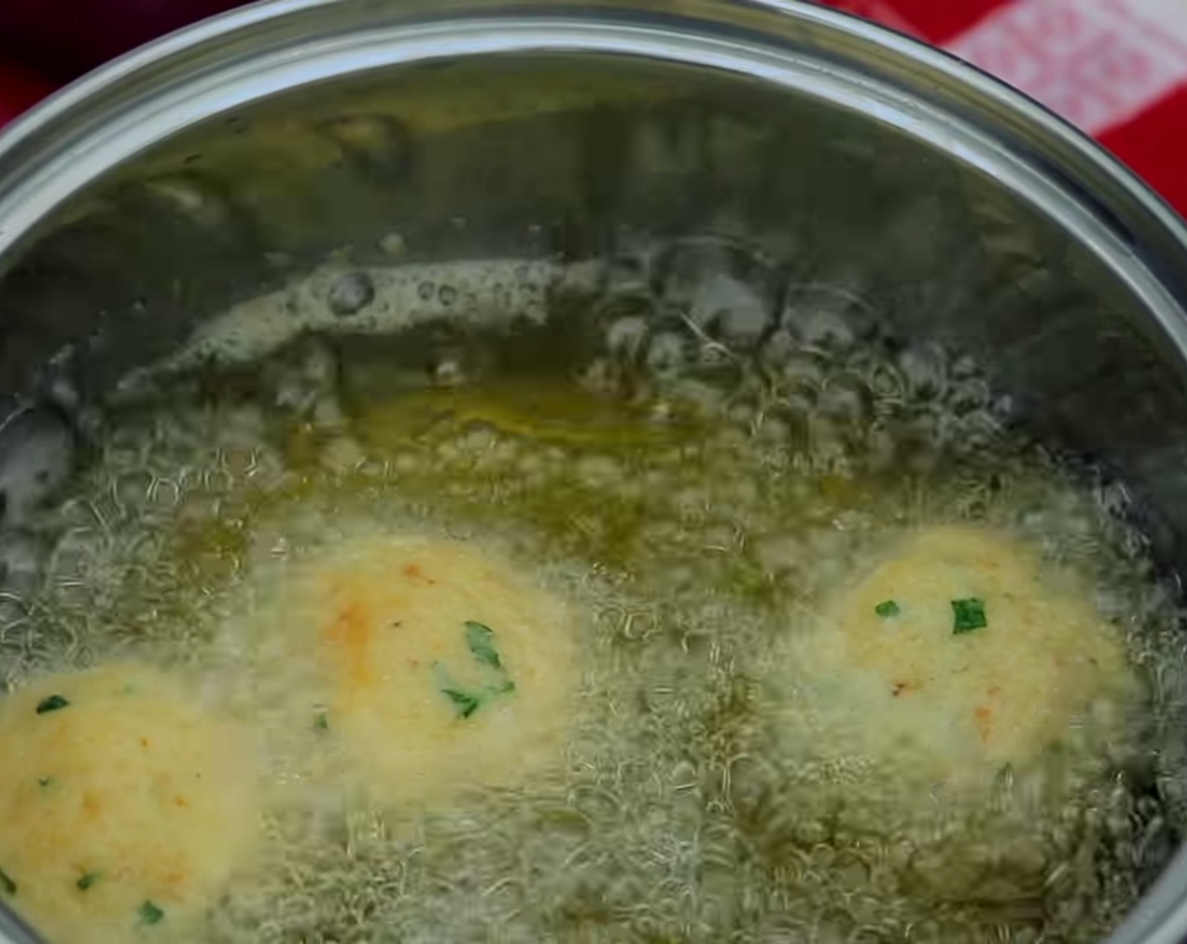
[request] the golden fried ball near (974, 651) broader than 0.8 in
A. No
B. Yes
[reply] B. Yes
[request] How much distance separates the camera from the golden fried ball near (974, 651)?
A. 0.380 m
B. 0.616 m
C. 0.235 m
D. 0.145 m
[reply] A. 0.380 m
